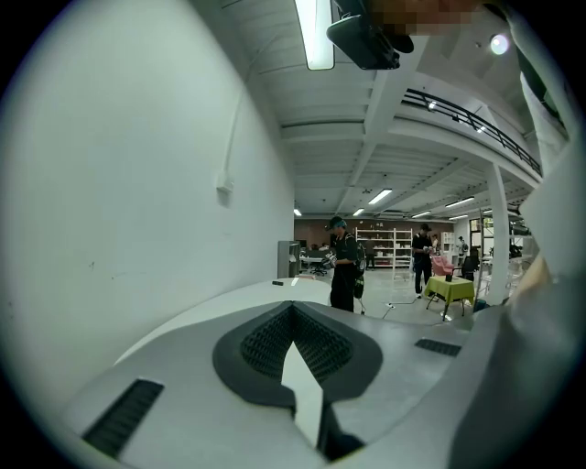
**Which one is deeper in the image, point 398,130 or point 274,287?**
point 398,130

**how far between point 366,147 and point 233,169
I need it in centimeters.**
192.9 cm

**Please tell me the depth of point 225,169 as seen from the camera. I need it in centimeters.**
64.8 cm

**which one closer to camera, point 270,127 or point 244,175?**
point 244,175

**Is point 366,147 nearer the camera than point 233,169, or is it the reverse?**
point 233,169

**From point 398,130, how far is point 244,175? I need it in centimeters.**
184.5 cm

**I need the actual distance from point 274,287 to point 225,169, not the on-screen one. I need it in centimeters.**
72.1 cm

